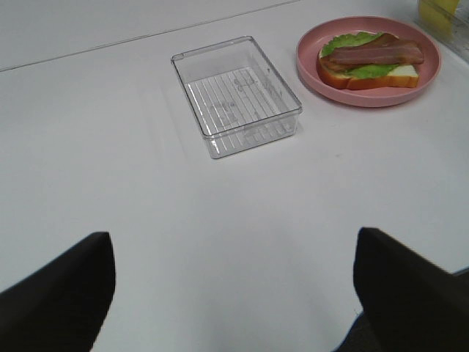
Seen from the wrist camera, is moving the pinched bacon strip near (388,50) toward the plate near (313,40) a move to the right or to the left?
left
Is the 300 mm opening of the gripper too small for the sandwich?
no
